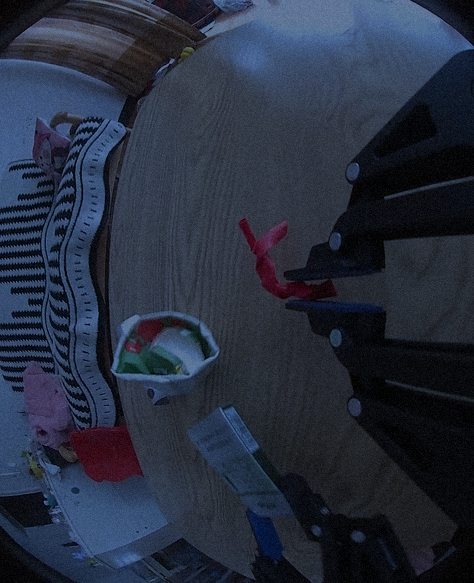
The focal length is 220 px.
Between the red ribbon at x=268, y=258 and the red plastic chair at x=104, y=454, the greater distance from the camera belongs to the red plastic chair.
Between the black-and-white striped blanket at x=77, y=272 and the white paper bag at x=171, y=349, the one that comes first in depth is the white paper bag.
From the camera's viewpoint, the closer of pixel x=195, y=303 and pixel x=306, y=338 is pixel x=306, y=338.
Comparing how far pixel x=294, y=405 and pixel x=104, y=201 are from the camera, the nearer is pixel x=294, y=405.
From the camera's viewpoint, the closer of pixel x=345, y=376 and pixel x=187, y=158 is pixel x=345, y=376.
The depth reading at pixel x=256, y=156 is 15.3 centimetres.
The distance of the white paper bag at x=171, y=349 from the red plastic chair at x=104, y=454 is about 104.9 centimetres.
